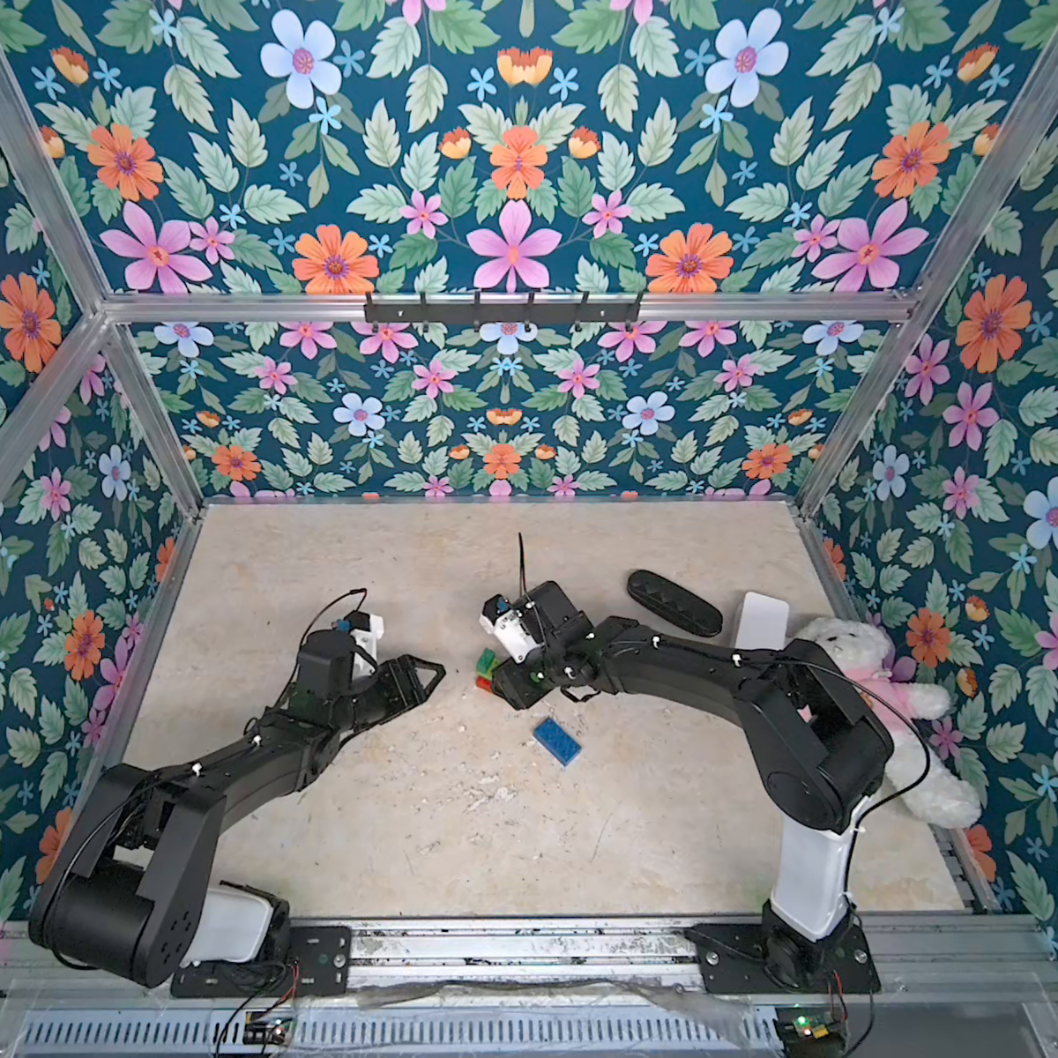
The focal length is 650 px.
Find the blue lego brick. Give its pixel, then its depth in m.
(562, 746), 0.904 m
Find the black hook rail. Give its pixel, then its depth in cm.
(578, 312), 93.2 cm
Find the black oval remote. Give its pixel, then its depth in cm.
(652, 591), 105.8 cm
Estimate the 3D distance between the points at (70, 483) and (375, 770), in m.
0.594
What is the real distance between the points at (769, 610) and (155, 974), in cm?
91.5
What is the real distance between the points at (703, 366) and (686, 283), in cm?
14.8
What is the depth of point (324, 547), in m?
1.152
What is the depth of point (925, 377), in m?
0.960
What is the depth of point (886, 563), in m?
1.047
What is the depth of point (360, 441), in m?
1.163
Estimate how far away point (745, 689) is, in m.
0.533
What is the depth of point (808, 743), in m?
0.505
